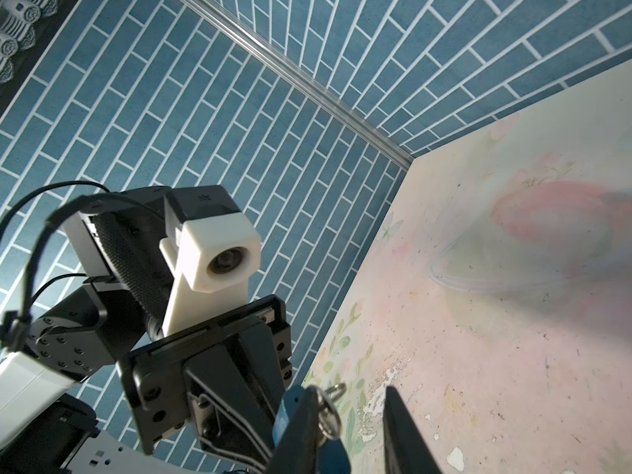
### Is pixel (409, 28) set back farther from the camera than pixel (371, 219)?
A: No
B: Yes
A

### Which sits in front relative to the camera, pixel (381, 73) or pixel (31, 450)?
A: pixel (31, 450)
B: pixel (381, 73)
A

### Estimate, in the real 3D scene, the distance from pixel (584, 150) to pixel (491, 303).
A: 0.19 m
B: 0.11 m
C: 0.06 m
A

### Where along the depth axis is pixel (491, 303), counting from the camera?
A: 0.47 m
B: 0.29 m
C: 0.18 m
B

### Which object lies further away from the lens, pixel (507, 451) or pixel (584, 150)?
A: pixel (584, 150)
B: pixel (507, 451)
A

